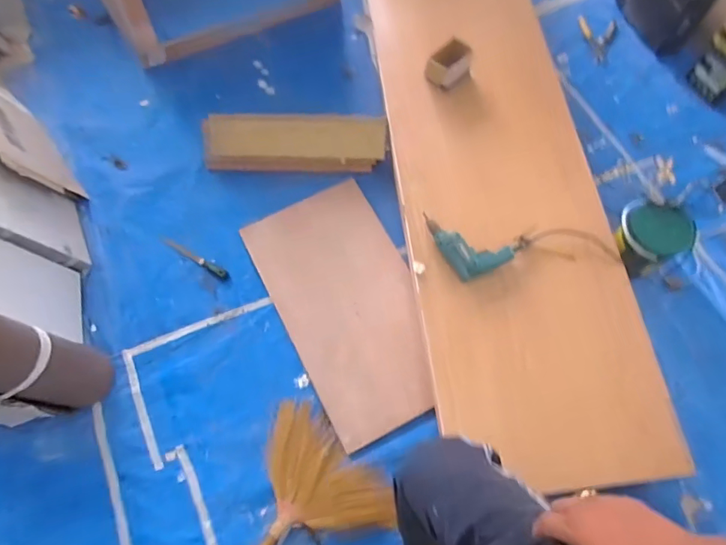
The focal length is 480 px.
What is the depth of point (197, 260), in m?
1.617
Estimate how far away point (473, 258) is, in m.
1.353
